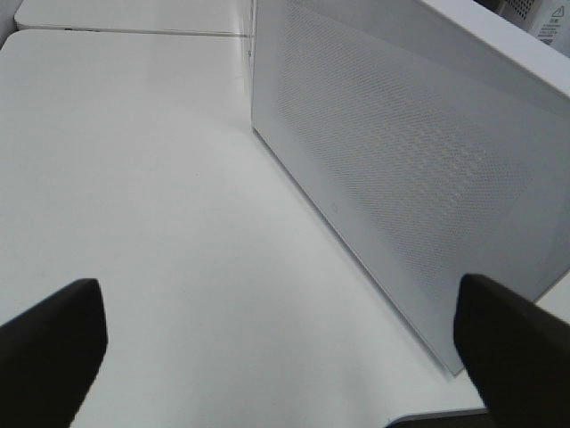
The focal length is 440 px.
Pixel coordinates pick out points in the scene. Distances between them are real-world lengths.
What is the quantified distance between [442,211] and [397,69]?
0.100 meters

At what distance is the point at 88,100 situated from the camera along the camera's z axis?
0.574m

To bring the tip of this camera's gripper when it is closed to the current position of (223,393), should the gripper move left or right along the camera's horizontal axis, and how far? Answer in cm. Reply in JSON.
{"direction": "left", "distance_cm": 4.7}

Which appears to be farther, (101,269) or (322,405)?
(101,269)

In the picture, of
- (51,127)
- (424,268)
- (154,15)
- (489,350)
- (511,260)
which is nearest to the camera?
(489,350)

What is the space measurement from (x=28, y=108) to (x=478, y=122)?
53.2 cm

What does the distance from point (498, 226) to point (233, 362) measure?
0.745 feet

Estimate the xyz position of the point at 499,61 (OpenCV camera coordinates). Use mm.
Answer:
(110, -68, 227)

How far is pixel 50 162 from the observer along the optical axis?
1.629ft

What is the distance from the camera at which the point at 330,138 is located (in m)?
0.395

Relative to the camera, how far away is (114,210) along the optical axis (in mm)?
457

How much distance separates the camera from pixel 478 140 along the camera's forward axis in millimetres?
256

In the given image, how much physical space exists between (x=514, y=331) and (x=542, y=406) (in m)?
0.015

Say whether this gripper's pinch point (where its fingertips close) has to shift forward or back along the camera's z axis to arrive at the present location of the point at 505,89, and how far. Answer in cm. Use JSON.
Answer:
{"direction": "forward", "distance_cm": 10.9}

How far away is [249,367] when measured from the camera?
35.8 cm

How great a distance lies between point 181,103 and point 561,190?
1.532ft

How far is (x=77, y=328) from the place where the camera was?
0.104 metres

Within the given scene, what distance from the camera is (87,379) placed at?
0.110 m

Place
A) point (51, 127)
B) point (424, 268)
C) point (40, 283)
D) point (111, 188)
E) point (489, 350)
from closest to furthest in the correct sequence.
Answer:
point (489, 350), point (424, 268), point (40, 283), point (111, 188), point (51, 127)

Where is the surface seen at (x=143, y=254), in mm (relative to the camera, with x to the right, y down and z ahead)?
(-134, 58, 424)

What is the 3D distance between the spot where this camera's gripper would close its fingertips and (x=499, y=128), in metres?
0.181

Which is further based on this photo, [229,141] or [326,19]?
[229,141]

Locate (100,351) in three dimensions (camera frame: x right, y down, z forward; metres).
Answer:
(-0.048, 0.041, 0.117)

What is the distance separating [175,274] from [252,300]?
77mm

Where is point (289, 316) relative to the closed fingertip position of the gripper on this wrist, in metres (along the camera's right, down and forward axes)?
(0.005, 0.077, 0.269)

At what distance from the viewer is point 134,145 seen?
0.523 m

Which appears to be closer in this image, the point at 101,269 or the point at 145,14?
the point at 101,269
